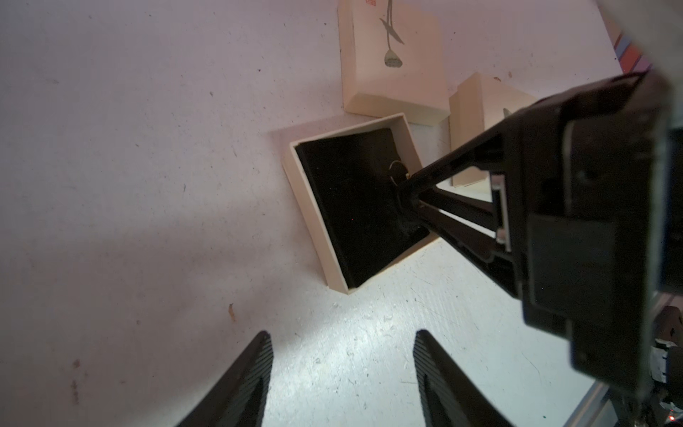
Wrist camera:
forward distance from the jaw tips along the approach axis to the box at pixel [392, 80]:
13.9 cm
offset from gripper axis to the box at pixel [392, 80]:
Right by 3.8 cm, then up by 8.8 cm
